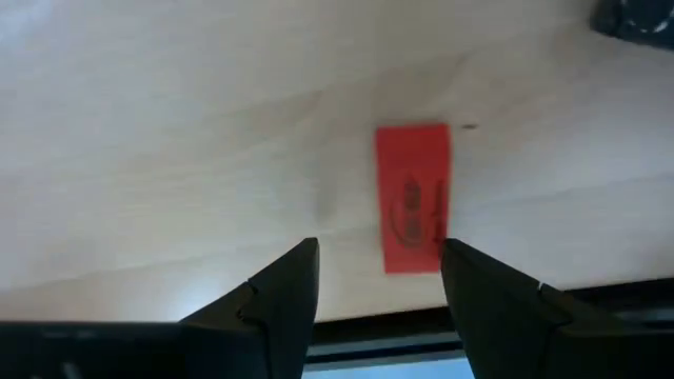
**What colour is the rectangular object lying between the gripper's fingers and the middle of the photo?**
The rectangular object is red.

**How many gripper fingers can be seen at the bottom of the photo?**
Two

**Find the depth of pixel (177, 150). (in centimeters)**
10.7 cm.

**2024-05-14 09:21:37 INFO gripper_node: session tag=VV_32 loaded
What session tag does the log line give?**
VV_32

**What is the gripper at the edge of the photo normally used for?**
Grasping and holding objects

